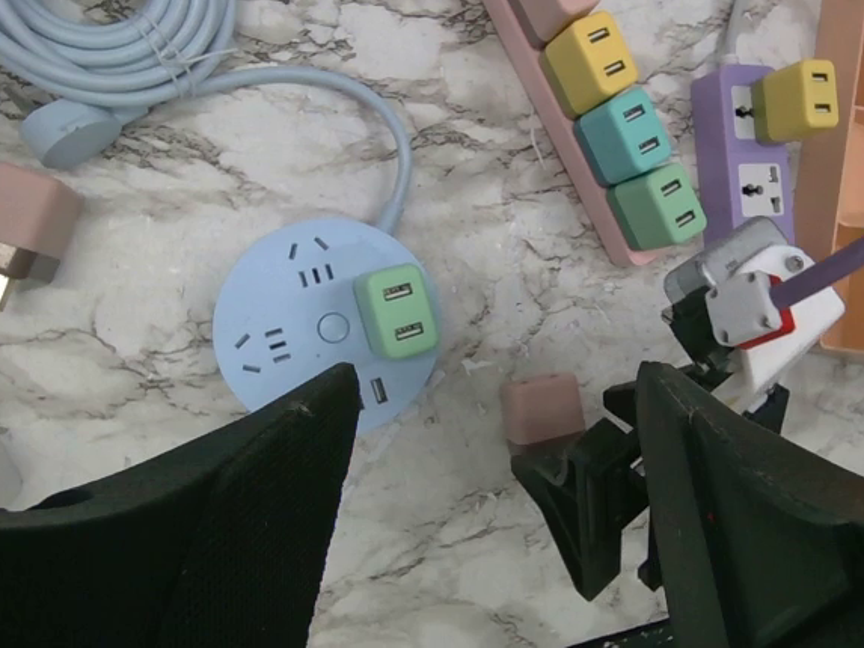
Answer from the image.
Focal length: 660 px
> To drag the round blue socket hub toward the middle of the image, which side of it do you hold, left or right?
right
> After a horizontal flip of this frame, like a selfie preview, where would the round blue socket hub appear: left or right?
right
